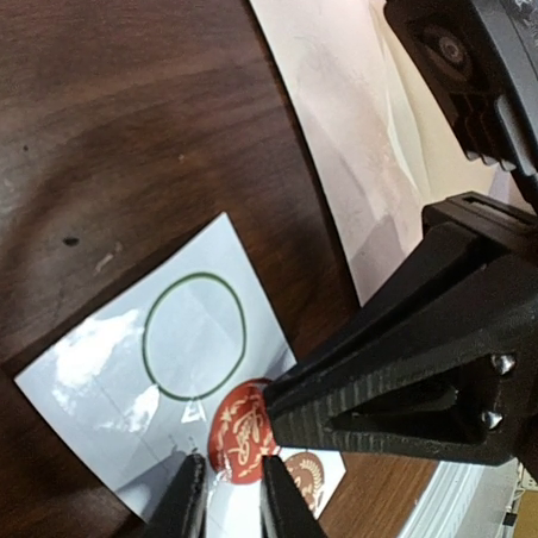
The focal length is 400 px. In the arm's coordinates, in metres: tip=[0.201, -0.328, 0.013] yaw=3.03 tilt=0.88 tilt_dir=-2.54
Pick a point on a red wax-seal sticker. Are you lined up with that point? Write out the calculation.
Red wax-seal sticker: at (241, 437)
Spot straight below the gripper: (213, 463)
Error right in the picture ≈ 0.009 m
Error up in the picture ≈ 0.006 m
Picture right, in the arm's axes = (cos(yaw), sin(yaw)) = (cos(3.03), sin(3.03)) = (-0.994, 0.111)
Picture up, in the arm's axes = (-sin(yaw), cos(yaw)) = (-0.111, -0.994)
Move = error right × picture right + error up × picture up = 0.009 × (-0.994, 0.111) + 0.006 × (-0.111, -0.994) = (-0.010, -0.005) m
Goal = tip + move = (0.201, -0.328) + (-0.010, -0.005) = (0.191, -0.333) m
Distance to move = √((-0.010)² + (-0.005)²) = 0.011 m
Lined up (within 0.02 m)? 0.011 < 0.02, so yes
